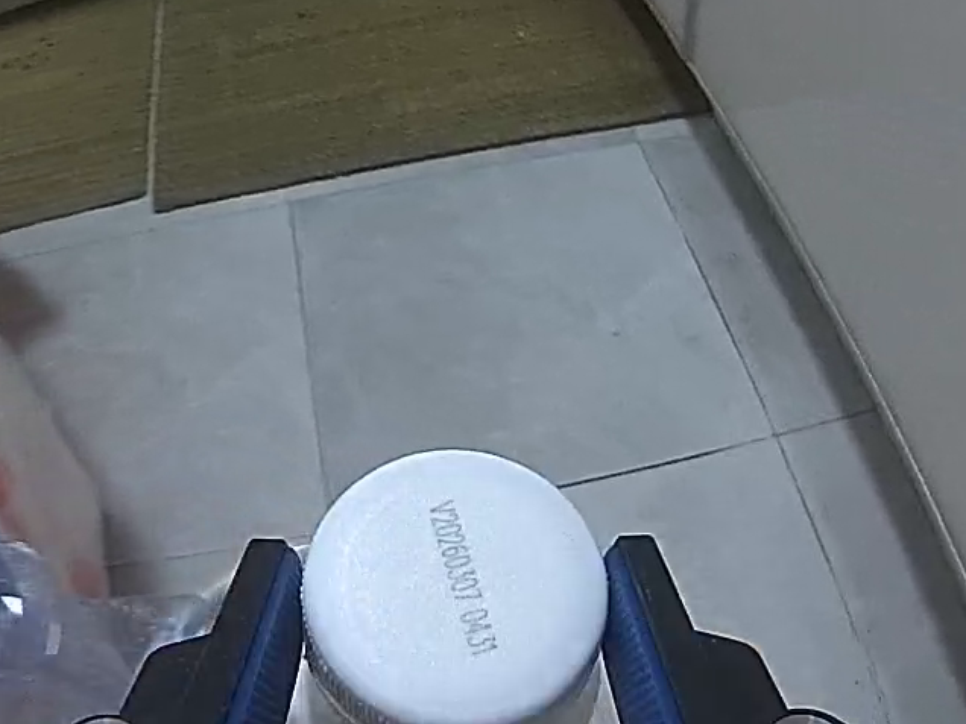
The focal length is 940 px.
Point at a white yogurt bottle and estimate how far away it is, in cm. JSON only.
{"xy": [451, 569], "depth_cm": 10.9}
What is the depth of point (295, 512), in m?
0.578
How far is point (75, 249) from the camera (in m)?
0.727
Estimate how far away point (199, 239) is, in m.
0.725
